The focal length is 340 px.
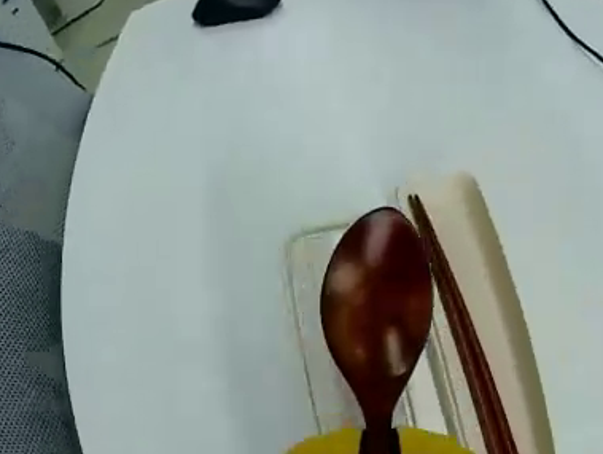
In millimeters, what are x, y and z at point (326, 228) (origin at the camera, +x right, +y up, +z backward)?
(15, -1, -202)

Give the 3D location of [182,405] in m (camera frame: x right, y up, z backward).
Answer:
(-0.076, -0.100, -0.172)

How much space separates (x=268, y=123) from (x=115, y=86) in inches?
8.09

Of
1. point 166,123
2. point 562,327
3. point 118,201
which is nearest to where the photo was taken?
point 562,327

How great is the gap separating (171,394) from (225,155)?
16.2cm

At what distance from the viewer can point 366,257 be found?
0.12 meters

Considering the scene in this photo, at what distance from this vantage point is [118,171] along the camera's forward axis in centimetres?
24.9

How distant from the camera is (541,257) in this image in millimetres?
178

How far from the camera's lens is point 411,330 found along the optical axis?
11.4 centimetres

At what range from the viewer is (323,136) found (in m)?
0.23

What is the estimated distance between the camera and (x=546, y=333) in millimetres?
159

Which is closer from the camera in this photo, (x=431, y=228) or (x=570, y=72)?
(x=431, y=228)

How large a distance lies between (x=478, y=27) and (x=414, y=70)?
12.5 centimetres

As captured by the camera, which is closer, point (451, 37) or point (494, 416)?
point (494, 416)

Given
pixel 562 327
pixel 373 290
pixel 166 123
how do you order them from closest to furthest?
pixel 373 290 < pixel 562 327 < pixel 166 123

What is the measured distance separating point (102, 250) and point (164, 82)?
16.7cm

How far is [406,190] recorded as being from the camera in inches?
8.05

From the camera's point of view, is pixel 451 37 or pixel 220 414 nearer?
pixel 220 414

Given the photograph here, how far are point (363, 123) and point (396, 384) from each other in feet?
0.60

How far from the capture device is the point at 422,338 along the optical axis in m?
0.11

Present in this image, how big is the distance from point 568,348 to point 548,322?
0.079 ft

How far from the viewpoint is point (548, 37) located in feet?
0.91

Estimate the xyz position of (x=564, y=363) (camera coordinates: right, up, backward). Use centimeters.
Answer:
(16.1, -8.1, -14.9)
